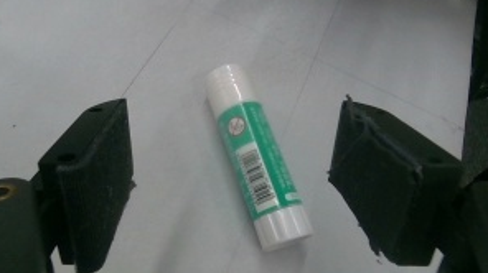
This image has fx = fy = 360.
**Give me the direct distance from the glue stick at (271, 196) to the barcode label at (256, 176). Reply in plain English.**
Straight-line distance, the glue stick at (271, 196) to the barcode label at (256, 176): 1.2 centimetres.

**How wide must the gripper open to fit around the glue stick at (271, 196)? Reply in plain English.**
The width across the glue stick at (271, 196) works out to 2.3 centimetres.

